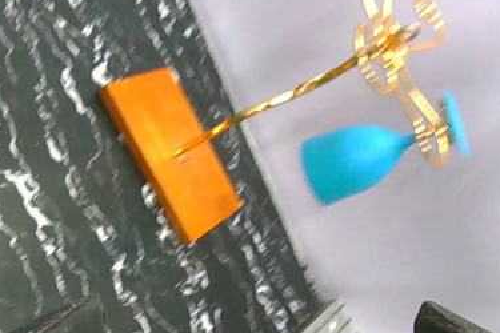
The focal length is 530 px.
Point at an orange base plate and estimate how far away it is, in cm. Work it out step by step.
Pixel: (148, 108)
Edge pixels: (132, 77), (214, 228)
Span in the image = √((214 − 132)² + (228 − 77)²) = 172 px
True span ≈ 21.2 cm
Depth = focal length × true span / span in the image = 530 × 21.2 / 172 = 65.3 cm
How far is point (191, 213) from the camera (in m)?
0.65
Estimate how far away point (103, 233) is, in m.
0.57
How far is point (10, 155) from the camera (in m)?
0.51
